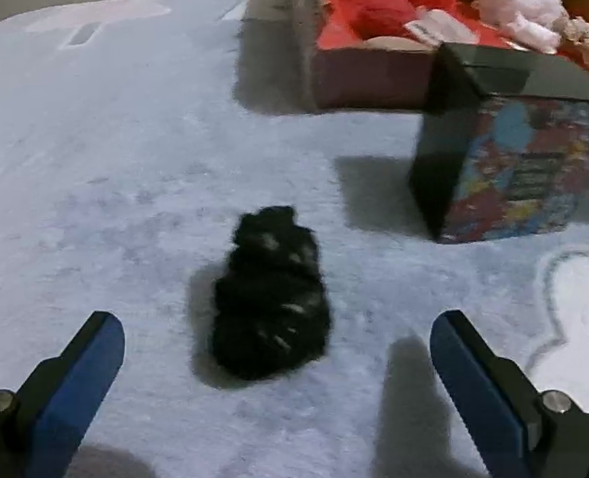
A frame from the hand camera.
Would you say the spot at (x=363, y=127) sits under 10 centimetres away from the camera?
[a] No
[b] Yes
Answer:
[a] No
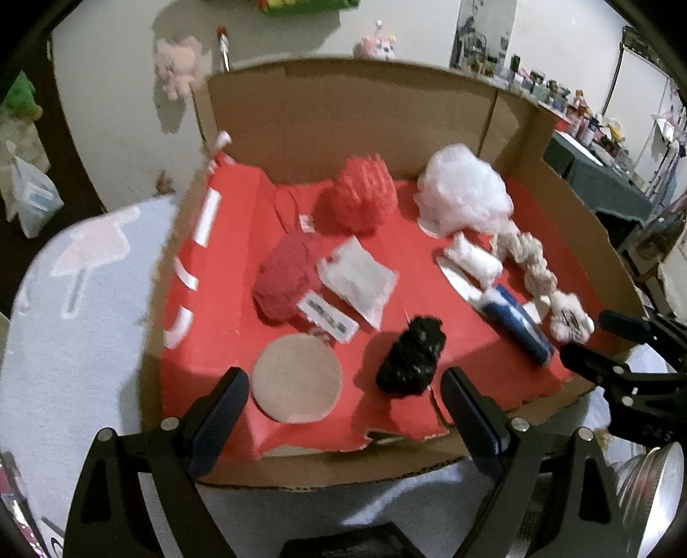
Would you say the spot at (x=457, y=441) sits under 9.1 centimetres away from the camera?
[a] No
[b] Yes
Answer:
[a] No
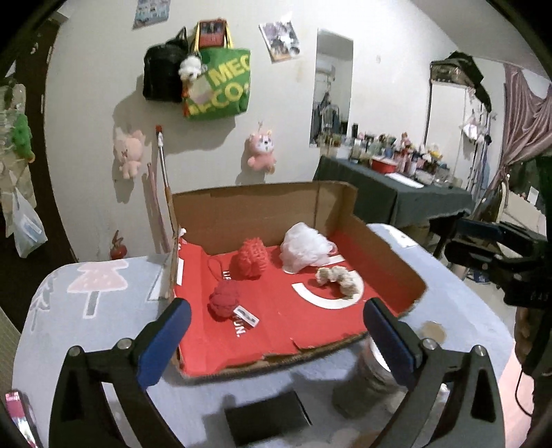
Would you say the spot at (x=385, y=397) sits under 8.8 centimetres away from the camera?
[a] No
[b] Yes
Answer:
[a] No
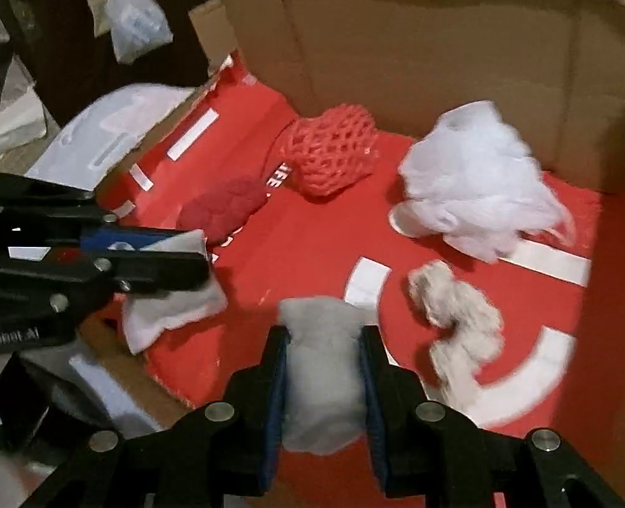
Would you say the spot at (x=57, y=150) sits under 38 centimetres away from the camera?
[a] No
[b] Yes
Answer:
[a] No
